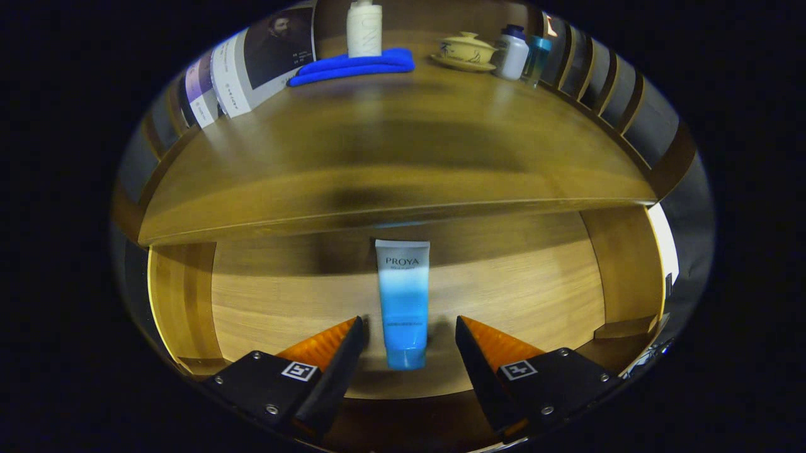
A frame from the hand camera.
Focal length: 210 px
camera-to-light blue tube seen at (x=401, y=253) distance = 17 centimeters
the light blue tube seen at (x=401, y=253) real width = 4 centimeters
